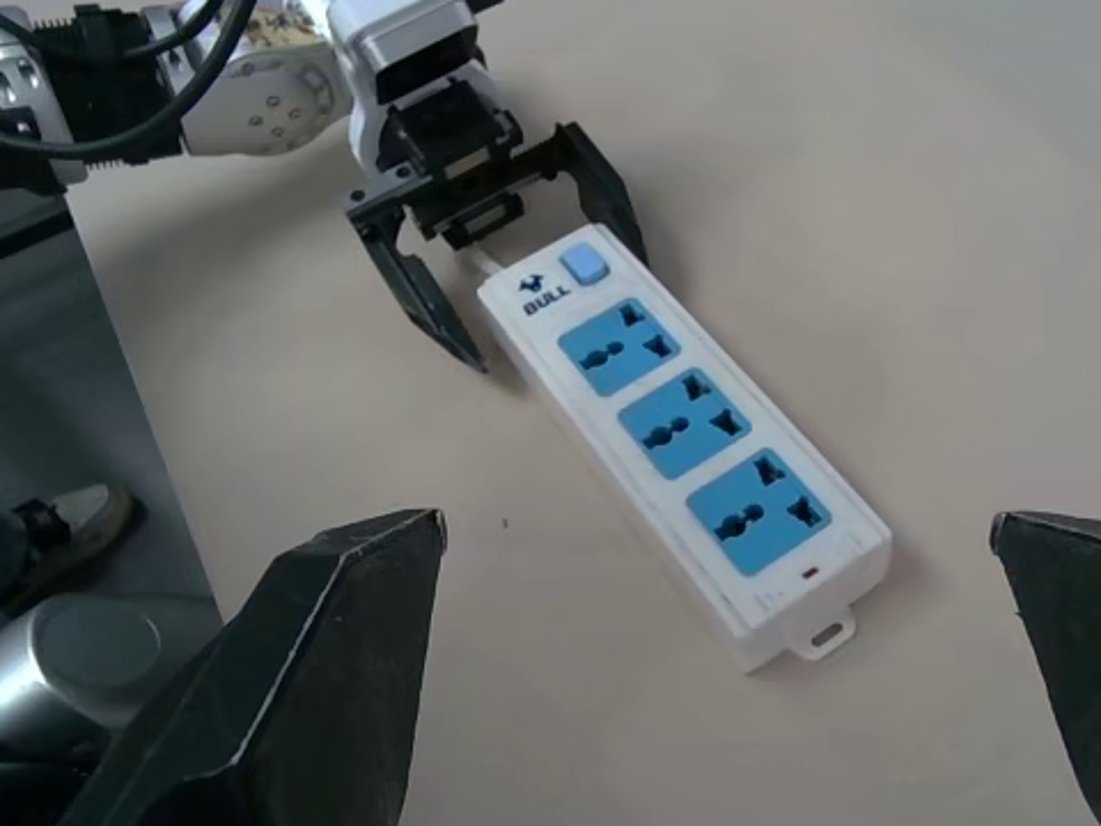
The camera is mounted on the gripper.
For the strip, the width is 6.0 centimetres.
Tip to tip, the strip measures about 17.9 centimetres.
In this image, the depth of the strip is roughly 28.8 centimetres.
